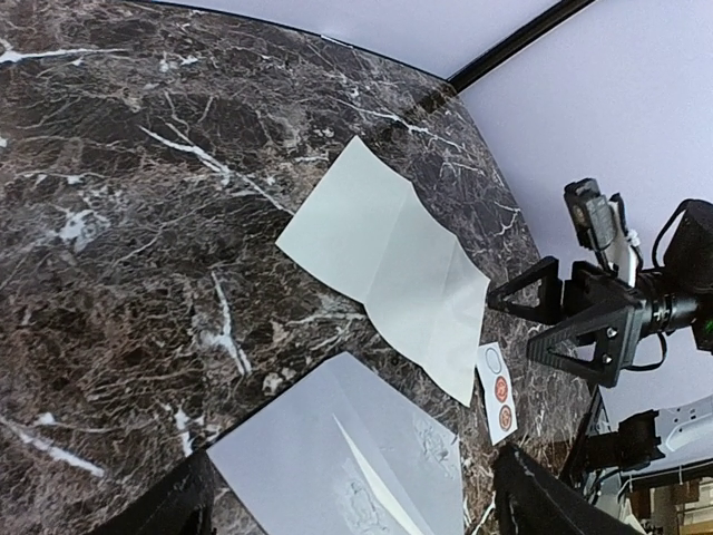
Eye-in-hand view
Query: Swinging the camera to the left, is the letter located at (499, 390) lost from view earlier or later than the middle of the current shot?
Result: Earlier.
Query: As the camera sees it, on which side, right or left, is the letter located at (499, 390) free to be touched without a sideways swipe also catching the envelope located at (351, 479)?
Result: Right.
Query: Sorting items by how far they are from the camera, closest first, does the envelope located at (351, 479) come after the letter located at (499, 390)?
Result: No.
